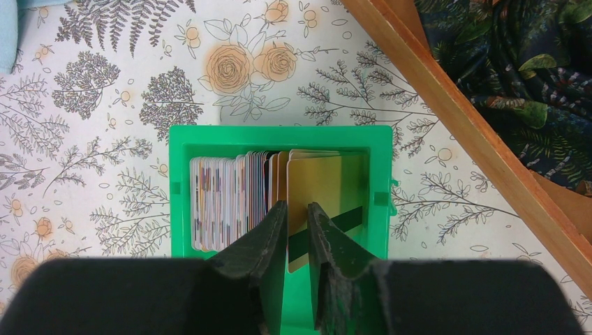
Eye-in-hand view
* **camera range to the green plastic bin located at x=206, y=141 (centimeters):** 16.3
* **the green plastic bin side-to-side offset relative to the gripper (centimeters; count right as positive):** -4.9
